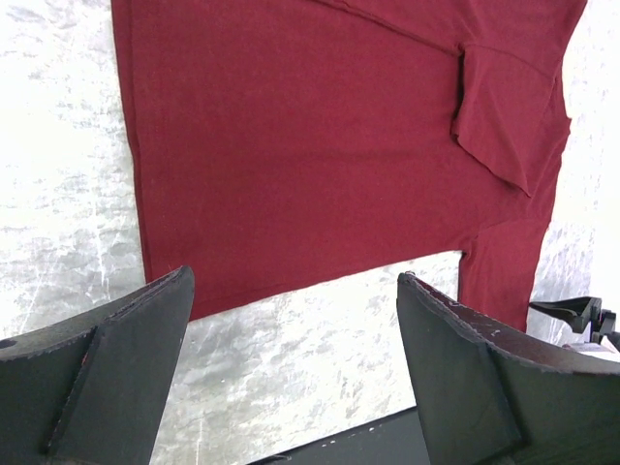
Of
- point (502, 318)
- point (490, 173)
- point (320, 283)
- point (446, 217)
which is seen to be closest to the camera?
point (320, 283)

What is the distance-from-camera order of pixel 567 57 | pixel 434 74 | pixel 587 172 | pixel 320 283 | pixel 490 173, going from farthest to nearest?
pixel 587 172 > pixel 567 57 > pixel 490 173 > pixel 434 74 > pixel 320 283

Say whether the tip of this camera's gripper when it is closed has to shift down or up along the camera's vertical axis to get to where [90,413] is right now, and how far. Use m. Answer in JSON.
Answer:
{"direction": "down", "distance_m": 0.021}

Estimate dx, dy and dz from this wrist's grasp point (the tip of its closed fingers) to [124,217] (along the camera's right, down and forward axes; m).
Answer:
(-0.120, -0.030, 0.108)

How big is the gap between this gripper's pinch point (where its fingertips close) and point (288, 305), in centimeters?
19.3

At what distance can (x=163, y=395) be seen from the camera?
121mm

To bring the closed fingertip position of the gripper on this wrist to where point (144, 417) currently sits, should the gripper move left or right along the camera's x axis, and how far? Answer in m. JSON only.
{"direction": "left", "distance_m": 0.041}

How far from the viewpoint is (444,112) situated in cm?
42.3

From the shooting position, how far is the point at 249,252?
310mm

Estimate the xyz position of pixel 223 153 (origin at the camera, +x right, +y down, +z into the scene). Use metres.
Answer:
(-0.065, -0.062, 0.290)

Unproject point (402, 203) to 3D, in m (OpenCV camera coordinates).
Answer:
(0.099, -0.033, 0.402)

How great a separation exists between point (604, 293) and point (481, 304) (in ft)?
1.360

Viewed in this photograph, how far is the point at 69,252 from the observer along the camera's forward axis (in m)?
0.241

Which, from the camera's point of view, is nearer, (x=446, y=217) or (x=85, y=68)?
(x=85, y=68)

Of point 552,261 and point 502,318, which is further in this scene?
point 552,261

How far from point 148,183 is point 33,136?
70 millimetres

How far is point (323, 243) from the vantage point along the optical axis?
13.76 inches

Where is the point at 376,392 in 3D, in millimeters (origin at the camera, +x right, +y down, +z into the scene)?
(73, 171, 409)

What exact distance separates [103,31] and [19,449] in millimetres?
256

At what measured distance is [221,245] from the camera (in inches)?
11.66

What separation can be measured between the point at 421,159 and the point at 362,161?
84 millimetres

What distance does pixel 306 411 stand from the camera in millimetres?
359

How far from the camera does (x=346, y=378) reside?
383 mm

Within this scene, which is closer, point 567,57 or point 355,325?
point 355,325

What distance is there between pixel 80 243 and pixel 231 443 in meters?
0.203

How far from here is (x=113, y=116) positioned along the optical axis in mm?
249

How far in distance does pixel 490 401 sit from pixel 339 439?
0.358 metres
